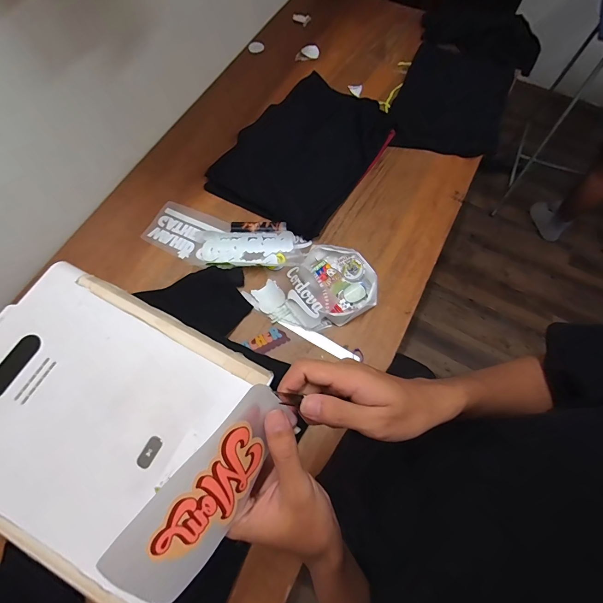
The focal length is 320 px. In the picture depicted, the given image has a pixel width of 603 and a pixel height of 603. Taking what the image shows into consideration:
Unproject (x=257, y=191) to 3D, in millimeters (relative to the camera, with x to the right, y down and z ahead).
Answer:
(-121, -308, 901)

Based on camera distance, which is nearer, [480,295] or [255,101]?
[255,101]

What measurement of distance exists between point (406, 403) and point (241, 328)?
575 millimetres

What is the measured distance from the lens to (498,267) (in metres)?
1.72

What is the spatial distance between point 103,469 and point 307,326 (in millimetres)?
469

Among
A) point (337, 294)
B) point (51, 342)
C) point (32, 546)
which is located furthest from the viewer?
point (337, 294)

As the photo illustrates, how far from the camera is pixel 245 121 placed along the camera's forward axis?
3.579ft

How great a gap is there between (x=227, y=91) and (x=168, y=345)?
97.1 cm

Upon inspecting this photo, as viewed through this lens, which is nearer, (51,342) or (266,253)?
(51,342)

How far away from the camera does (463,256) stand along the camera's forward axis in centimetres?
174.8

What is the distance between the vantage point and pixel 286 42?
1.14 meters

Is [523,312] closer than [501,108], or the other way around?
[501,108]

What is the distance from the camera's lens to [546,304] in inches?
65.24

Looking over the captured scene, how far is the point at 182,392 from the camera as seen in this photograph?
565mm

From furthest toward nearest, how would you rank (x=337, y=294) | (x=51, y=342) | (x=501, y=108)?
1. (x=501, y=108)
2. (x=337, y=294)
3. (x=51, y=342)

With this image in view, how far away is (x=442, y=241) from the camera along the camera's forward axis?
2.849ft

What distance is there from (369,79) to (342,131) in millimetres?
355

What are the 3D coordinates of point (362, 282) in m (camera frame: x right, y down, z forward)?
(0.152, -0.048, 0.804)

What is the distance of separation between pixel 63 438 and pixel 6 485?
3.86 inches

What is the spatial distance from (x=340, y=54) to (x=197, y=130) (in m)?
0.57

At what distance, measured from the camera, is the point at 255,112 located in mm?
1093

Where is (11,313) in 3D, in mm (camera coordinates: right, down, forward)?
(-550, 22, 612)

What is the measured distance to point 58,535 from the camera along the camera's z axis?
0.48 metres
